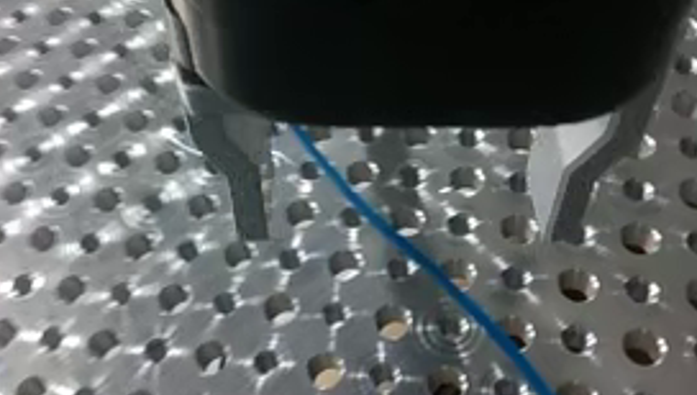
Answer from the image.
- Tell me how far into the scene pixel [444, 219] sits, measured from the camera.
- 20.2 centimetres
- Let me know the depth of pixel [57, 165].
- 23.0 centimetres
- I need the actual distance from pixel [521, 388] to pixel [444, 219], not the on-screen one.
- 4.8 centimetres
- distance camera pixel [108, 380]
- 19.0 centimetres
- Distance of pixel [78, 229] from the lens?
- 21.7 centimetres
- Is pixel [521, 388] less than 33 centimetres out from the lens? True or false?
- true
